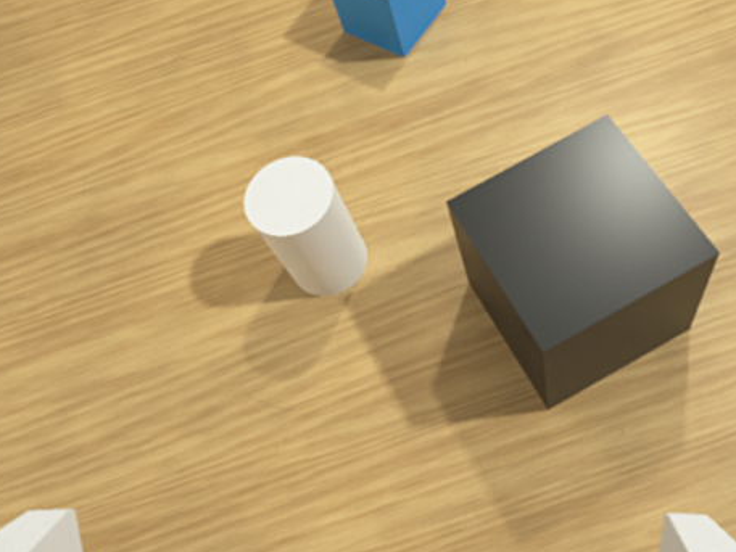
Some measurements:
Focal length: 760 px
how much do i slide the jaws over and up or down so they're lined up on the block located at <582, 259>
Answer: right by 5 cm; up by 1 cm
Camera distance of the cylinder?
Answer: 24 cm
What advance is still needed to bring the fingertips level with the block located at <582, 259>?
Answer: 12 cm
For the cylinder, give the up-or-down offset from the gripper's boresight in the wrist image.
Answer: up by 1 cm
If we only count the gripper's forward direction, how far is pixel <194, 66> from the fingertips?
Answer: 27 cm
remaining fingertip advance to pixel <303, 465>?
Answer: 14 cm
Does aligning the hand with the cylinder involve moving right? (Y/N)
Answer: N
